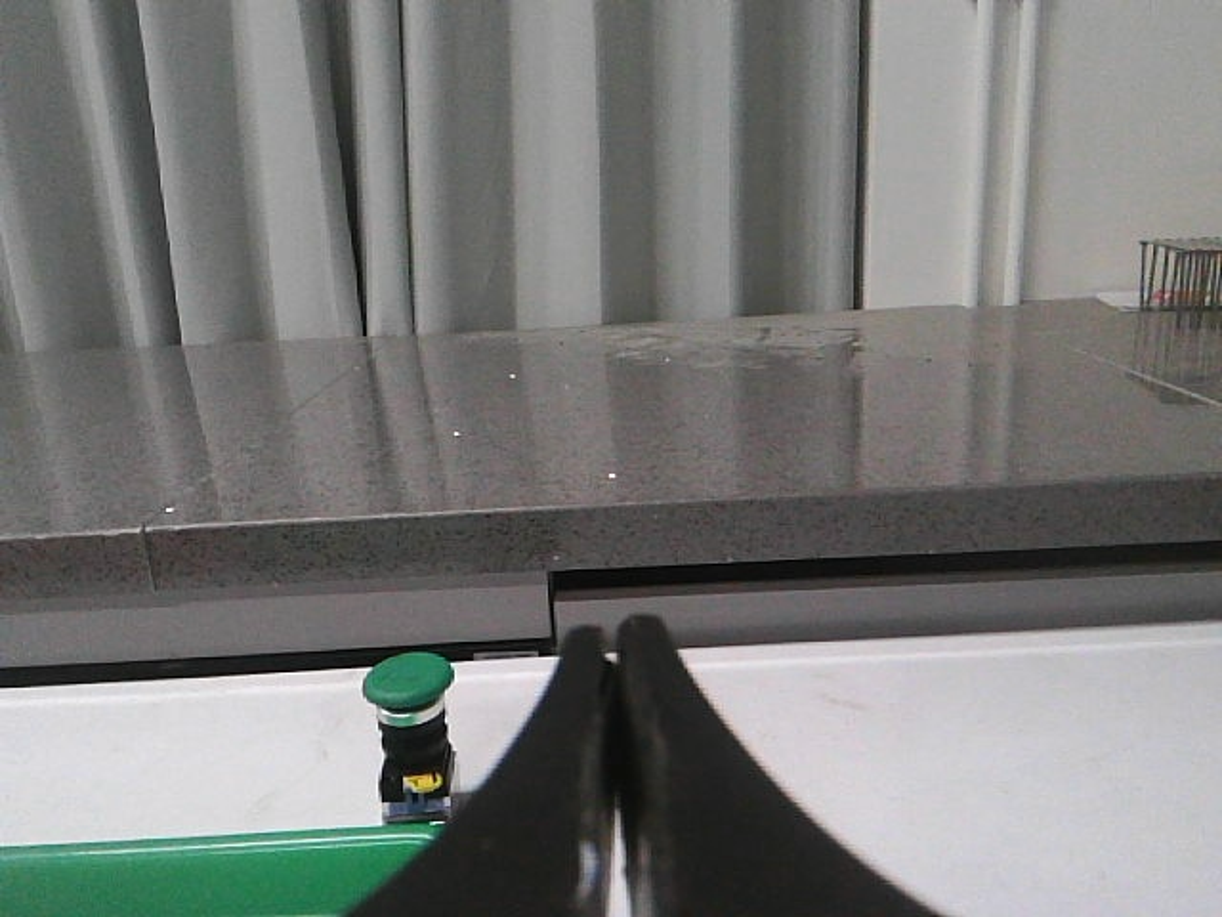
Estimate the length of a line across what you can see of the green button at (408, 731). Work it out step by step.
Actual span: about 6.9 cm
Edge pixels: (408, 654), (408, 822)
Span in pixels = 822 - 654 = 168 px
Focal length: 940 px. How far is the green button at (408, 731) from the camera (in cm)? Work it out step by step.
Distance from the camera = focal length * actual span / span in pixels = 940 * 6.9 / 168 = 38.6 cm
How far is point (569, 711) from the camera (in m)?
0.090
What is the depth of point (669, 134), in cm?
109.9
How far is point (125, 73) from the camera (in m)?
1.061
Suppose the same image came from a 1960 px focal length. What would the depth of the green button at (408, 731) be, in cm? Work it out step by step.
Distance from the camera = focal length * actual span / span in pixels = 1960 * 6.9 / 168 = 80.5 cm
